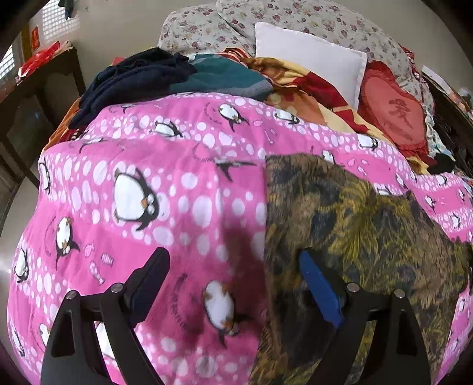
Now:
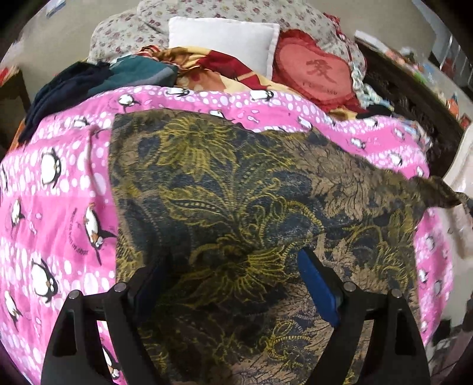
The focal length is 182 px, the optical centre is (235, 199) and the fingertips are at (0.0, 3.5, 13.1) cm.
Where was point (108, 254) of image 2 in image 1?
[242, 344]
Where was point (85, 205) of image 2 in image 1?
[206, 276]
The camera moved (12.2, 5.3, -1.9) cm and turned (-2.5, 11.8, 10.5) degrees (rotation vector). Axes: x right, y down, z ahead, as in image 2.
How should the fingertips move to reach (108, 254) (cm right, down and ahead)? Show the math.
In image 1: (242, 344)
Lens distortion: too large to triangulate
Depth ~ 13.6 cm
Right of the camera ~ -12.0 cm
Down from the camera ~ 5.3 cm
Offset = (right, down, depth) - fingertips = (-12.0, 5.3, 13.6) - (0.0, 3.5, 13.1) = (-12.0, 1.8, 0.5) cm
Between the fingers? no
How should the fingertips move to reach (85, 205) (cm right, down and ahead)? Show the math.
In image 1: (206, 276)
Lens distortion: too large to triangulate
Depth ~ 14.1 cm
Right of the camera ~ -15.5 cm
Down from the camera ~ 0.6 cm
Offset = (right, down, depth) - fingertips = (-15.5, 0.6, 14.1) - (0.0, 3.5, 13.1) = (-15.5, -2.9, 1.0) cm
Between the fingers? no
